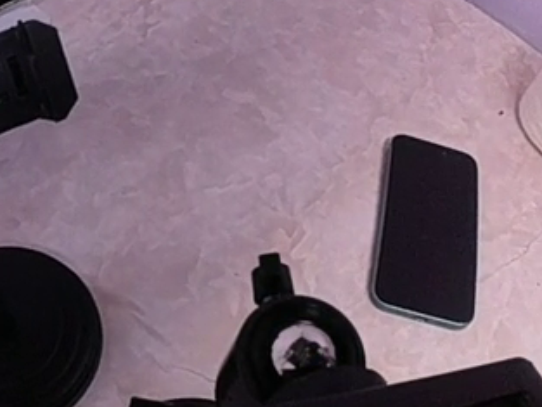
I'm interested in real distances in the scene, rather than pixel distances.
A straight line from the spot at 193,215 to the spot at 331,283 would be 0.098 metres long.
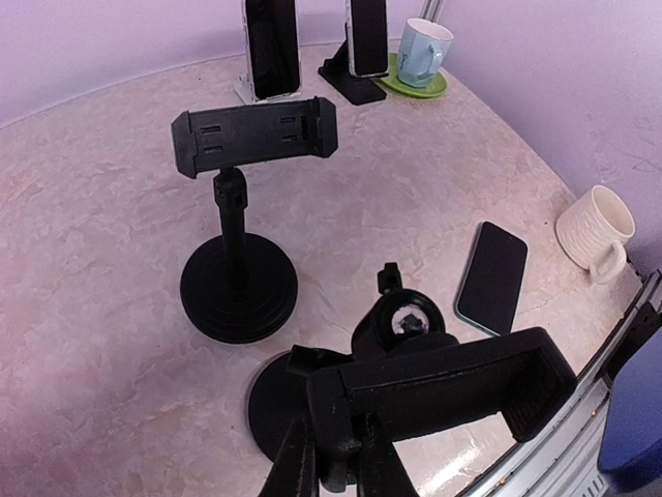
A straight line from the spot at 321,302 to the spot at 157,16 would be 0.523 metres long.
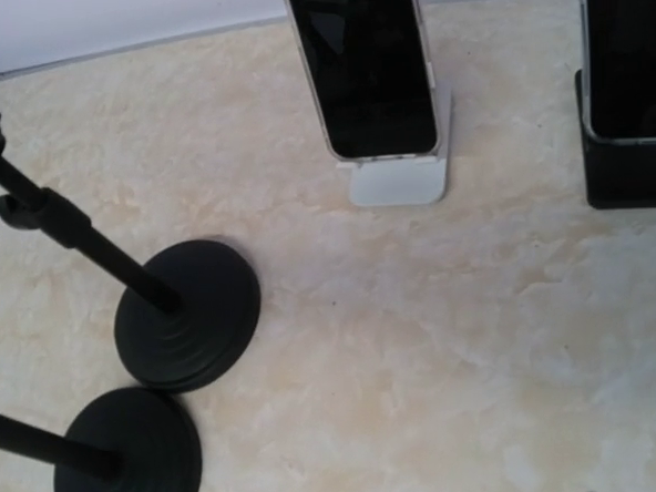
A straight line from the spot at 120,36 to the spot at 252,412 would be 0.512 metres long.
